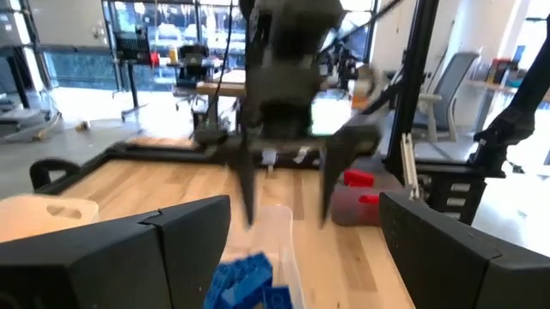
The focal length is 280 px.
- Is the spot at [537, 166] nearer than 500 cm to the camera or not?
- Yep
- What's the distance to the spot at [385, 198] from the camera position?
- The camera is 10.2 cm from the spot at [385, 198].
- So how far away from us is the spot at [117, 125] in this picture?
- I'd say 360.7 cm.
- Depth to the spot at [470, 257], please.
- Around 6.1 cm.
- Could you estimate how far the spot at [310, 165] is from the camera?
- I'd estimate 71.4 cm.
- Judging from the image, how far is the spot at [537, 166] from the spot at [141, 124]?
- 480.6 cm
